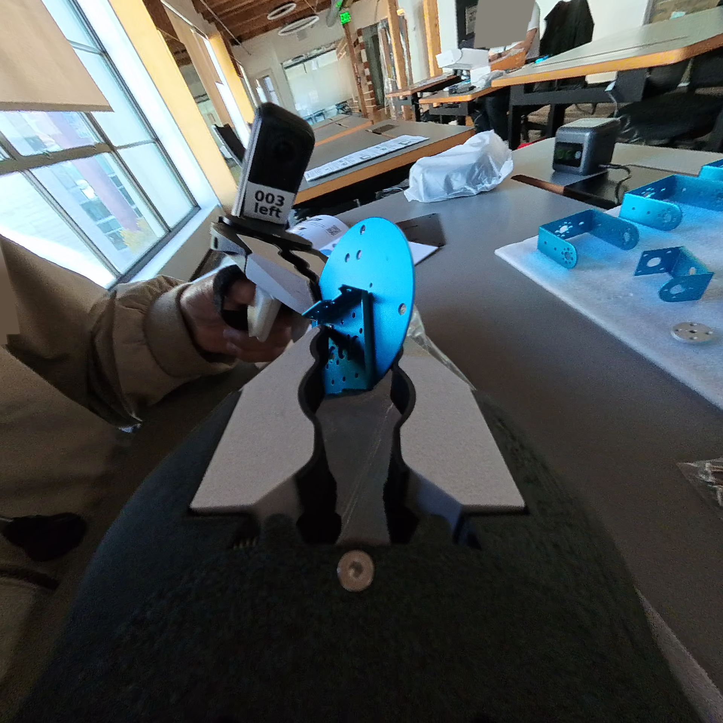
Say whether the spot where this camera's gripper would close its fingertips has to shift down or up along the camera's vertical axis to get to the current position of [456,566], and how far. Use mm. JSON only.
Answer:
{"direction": "down", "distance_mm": 49}

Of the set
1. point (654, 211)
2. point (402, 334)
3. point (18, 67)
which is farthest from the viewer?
point (18, 67)

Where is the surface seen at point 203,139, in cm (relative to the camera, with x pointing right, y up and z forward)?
(-199.3, 280.5, 382.6)

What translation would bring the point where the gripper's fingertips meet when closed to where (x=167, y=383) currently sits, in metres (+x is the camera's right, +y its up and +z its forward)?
(-0.205, -0.038, 0.168)

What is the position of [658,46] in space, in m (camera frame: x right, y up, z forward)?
(1.022, 1.084, 1.043)

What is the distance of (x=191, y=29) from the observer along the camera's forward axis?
4.559 metres

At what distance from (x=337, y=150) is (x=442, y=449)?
67.60 inches

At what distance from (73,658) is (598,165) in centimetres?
65.1

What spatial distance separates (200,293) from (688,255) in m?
0.390

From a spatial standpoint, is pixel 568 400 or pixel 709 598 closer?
pixel 709 598

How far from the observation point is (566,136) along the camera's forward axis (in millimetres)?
457

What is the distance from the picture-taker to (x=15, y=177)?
1.933 meters

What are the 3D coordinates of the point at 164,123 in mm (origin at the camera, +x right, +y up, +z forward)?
(-2361, 2853, 3634)

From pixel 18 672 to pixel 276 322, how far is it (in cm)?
26.2

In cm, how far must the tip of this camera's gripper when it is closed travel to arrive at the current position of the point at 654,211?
35.5

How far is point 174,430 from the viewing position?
299 millimetres

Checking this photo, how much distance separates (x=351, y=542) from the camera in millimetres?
179

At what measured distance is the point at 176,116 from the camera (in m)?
3.613

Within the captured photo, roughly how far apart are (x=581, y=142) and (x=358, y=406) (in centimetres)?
51.0

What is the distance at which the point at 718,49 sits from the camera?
94.5 cm

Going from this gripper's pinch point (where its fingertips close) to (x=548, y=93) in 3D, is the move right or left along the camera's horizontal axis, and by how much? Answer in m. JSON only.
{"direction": "right", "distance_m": 0.928}

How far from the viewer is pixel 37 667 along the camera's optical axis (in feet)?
0.587

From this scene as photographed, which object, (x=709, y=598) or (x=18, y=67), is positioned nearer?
(x=709, y=598)

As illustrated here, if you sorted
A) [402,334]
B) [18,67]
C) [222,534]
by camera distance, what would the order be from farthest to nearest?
[18,67] → [402,334] → [222,534]

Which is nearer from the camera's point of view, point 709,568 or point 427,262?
point 709,568

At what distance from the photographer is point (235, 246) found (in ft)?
0.618
